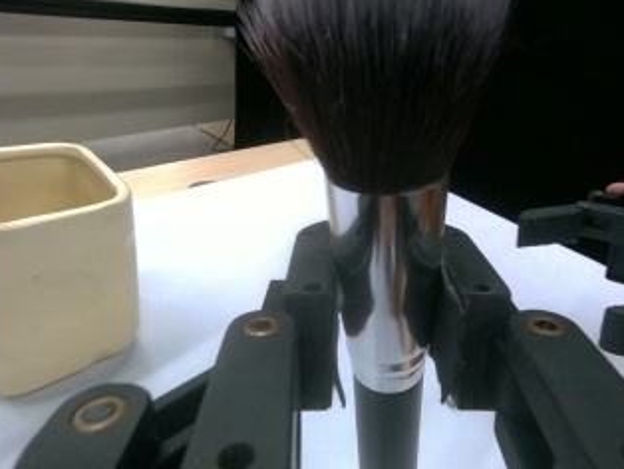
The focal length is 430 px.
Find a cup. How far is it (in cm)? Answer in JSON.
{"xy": [26, 259], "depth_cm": 18.8}
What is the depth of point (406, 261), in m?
0.08
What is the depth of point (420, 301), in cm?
8.7
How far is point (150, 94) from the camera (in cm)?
151.8
